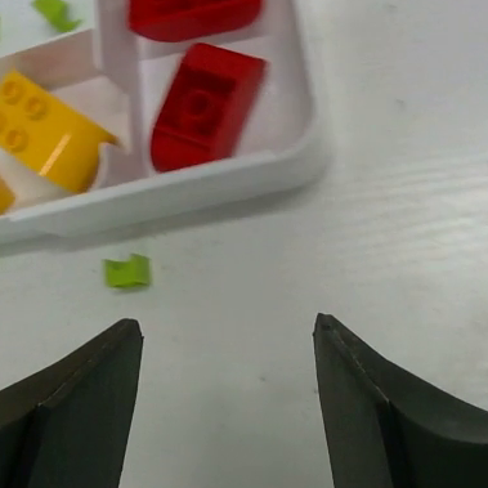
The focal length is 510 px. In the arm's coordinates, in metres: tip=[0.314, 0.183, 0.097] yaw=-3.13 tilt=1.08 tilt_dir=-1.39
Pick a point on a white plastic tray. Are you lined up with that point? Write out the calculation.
White plastic tray: at (115, 75)
Going straight down, the gripper lands at: (285, 336)
Offset right in the image ~ -0.066 m
Offset up in the image ~ 0.115 m
Image right, in the arm's axes = (cos(yaw), sin(yaw)) = (cos(-3.13), sin(-3.13)) = (-1.000, -0.012)
Image up, in the arm's axes = (-sin(yaw), cos(yaw)) = (0.012, -1.000)
Move = offset right * image right + offset up * image up = -0.066 * (-1.000, -0.012) + 0.115 * (0.012, -1.000) = (0.067, -0.114) m
Goal = tip + move = (0.314, 0.183) + (0.067, -0.114) = (0.381, 0.069) m
Length of the move = sqrt(0.067**2 + (-0.114)**2) = 0.132 m
Lined up (within 0.02 m)? 0.132 >= 0.02, so no
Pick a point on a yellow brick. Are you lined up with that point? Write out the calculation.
Yellow brick: at (26, 120)
Going straight down, the gripper lands at: (285, 336)
Offset right in the image ~ -0.098 m
Offset up in the image ~ 0.091 m
Image right, in the arm's axes = (cos(yaw), sin(yaw)) = (cos(-3.13), sin(-3.13)) = (-1.000, -0.012)
Image up, in the arm's axes = (-sin(yaw), cos(yaw)) = (0.012, -1.000)
Move = offset right * image right + offset up * image up = -0.098 * (-1.000, -0.012) + 0.091 * (0.012, -1.000) = (0.099, -0.090) m
Goal = tip + move = (0.314, 0.183) + (0.099, -0.090) = (0.413, 0.093) m
Length of the move = sqrt(0.099**2 + (-0.090)**2) = 0.134 m
Lined up (within 0.02 m)? 0.134 >= 0.02, so no
